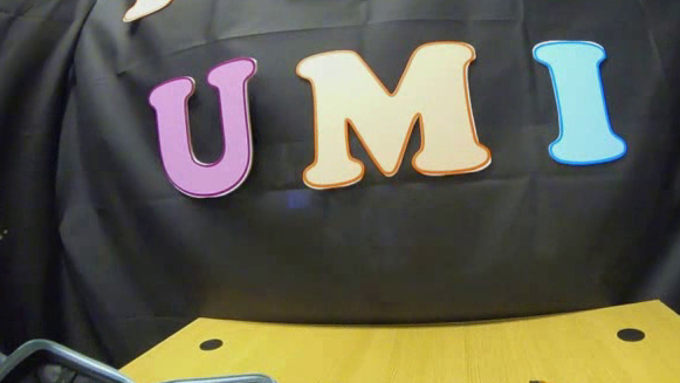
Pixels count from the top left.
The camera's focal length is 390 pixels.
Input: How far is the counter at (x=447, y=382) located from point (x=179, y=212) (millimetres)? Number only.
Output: 715
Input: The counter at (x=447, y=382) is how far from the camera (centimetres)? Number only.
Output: 51.0
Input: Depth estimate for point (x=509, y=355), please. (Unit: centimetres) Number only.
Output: 54.8
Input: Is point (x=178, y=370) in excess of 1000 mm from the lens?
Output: no
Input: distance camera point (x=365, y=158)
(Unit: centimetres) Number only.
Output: 74.7
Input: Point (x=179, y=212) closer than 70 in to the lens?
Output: yes
